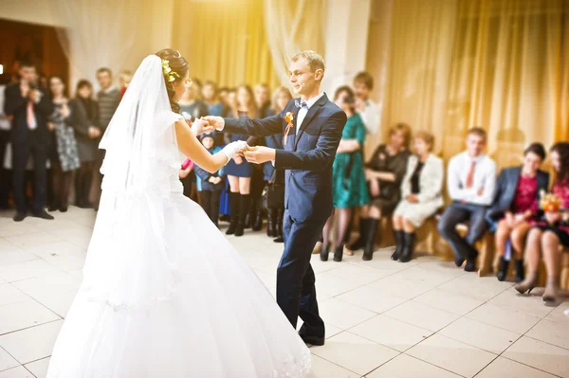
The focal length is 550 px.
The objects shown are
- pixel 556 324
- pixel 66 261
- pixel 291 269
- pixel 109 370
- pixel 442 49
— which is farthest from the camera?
pixel 442 49

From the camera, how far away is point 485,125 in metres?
4.65

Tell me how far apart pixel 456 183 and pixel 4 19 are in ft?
15.7

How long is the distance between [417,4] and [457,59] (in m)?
0.64

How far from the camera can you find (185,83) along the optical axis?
2.36 meters

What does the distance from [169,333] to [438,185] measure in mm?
3286

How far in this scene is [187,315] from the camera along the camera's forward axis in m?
2.11

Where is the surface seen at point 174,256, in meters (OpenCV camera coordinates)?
(-0.44, 0.27, 2.16)

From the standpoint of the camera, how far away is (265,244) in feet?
16.1

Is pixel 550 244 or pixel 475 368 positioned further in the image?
pixel 550 244

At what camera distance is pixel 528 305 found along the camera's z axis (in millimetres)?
3740

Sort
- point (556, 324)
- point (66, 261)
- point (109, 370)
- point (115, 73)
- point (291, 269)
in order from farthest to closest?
1. point (115, 73)
2. point (66, 261)
3. point (556, 324)
4. point (291, 269)
5. point (109, 370)

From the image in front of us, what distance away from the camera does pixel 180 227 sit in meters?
2.22

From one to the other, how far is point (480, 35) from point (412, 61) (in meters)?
0.63

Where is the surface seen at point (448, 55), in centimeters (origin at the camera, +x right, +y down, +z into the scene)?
(144, -118, 480)

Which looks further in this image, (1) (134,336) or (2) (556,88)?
(2) (556,88)

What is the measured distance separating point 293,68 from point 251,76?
3307 millimetres

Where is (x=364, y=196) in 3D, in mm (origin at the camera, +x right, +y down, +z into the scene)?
(724, 69, 4930)

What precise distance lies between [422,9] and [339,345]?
3321 mm

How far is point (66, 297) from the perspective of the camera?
11.1 feet

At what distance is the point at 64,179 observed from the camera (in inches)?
231

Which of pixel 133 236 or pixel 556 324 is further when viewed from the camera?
pixel 556 324

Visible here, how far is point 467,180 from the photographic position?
4.57 meters
